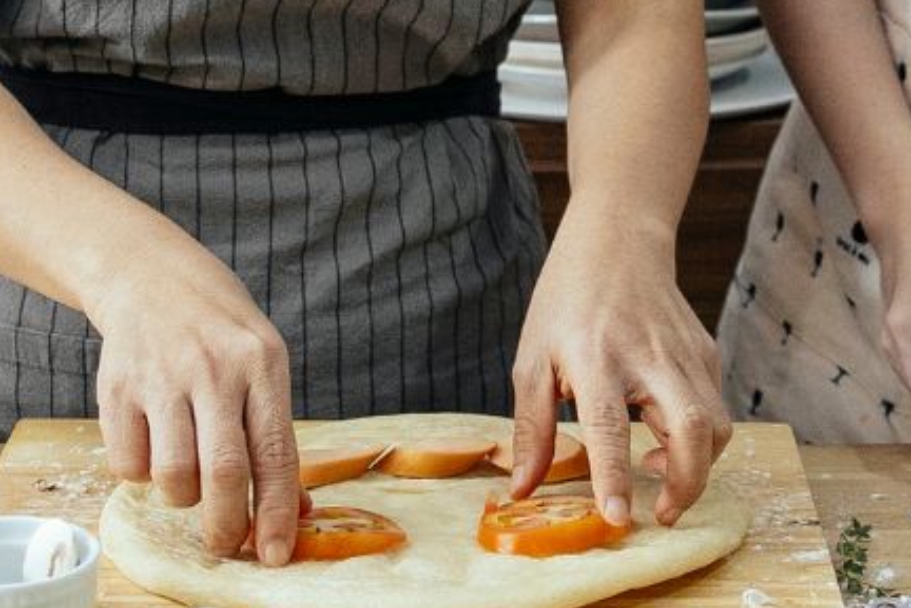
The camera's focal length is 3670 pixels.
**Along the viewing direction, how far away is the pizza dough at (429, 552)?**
about 1.651 m

